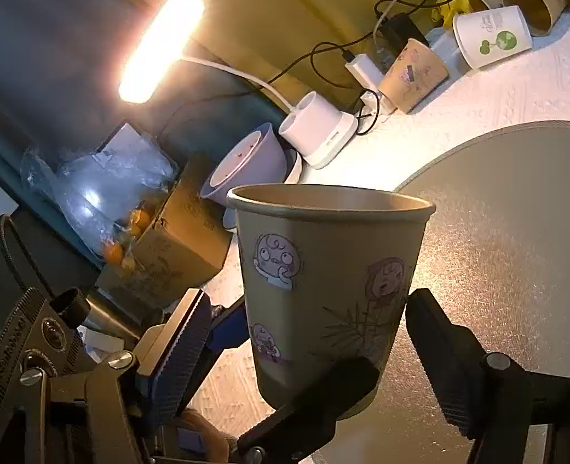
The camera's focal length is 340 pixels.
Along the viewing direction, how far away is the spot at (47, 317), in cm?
13 cm
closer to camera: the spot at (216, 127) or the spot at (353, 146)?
the spot at (353, 146)
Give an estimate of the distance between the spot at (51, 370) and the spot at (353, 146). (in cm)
45 cm
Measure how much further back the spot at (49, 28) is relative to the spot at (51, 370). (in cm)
30 cm
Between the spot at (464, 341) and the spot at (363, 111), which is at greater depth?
the spot at (363, 111)
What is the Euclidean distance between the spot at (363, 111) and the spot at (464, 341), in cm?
48 cm
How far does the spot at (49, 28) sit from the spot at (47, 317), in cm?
57 cm
